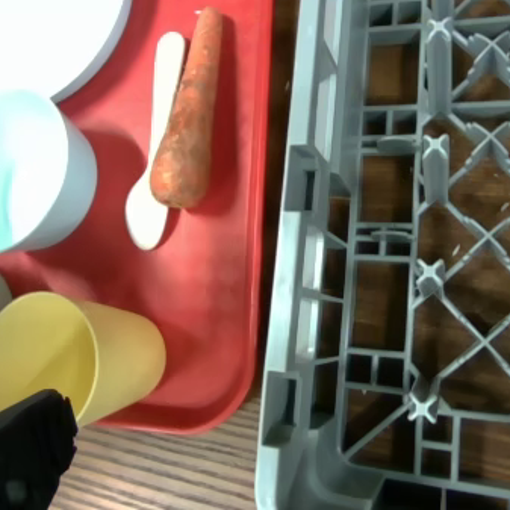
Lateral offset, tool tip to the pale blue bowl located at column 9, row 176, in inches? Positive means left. +8.9
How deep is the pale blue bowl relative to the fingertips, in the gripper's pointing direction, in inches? 11.4
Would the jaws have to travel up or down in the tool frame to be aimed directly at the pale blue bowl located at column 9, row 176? down
